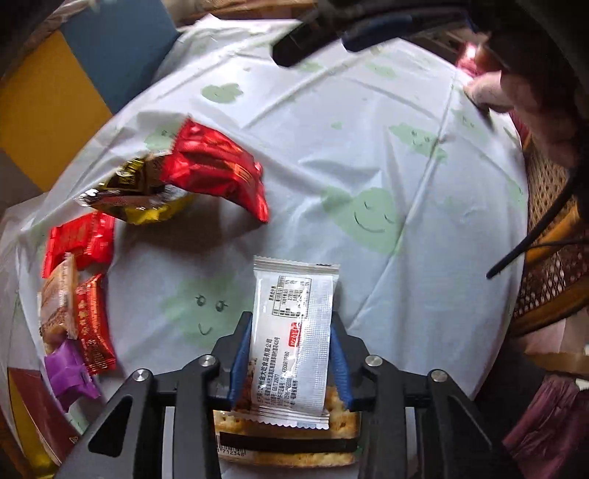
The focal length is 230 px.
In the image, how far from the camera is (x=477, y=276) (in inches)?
5.22

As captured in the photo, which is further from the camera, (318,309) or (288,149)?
(288,149)

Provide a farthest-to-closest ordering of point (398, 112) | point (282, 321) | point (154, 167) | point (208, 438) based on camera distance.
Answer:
1. point (398, 112)
2. point (154, 167)
3. point (282, 321)
4. point (208, 438)

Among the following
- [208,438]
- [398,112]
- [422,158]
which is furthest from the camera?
[398,112]

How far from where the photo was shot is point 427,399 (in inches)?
2.28

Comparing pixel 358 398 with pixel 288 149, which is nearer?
pixel 358 398

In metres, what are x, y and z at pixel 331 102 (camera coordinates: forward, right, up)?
(0.200, 0.045, 0.166)

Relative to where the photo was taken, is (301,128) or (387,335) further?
(301,128)

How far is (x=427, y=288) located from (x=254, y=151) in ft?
0.558

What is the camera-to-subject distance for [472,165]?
170mm

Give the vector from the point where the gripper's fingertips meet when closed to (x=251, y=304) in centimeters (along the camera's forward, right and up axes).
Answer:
(0.4, -2.3, 0.6)

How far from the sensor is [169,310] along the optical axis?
13.3cm

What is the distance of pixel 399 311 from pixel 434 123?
0.224m

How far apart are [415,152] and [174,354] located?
0.257 meters

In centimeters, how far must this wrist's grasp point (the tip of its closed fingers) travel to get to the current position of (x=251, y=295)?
2.6

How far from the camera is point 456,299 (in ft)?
0.420

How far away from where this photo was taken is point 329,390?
100 mm

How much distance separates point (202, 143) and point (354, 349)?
137mm

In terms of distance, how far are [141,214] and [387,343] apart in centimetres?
19.2

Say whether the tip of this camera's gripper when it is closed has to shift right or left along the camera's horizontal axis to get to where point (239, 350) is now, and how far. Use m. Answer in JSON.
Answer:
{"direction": "left", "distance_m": 0.020}

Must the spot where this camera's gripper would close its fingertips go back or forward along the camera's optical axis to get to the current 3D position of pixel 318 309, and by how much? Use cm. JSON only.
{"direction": "back", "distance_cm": 2.3}

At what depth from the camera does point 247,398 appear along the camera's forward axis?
0.298ft

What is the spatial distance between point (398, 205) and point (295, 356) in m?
0.128

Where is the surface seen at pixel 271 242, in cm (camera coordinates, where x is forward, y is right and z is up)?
(14.8, -1.2, 1.0)

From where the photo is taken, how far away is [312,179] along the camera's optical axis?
16.3 cm

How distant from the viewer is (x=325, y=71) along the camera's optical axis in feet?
0.743

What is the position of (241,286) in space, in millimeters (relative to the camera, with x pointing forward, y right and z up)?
(138, -30, -18)
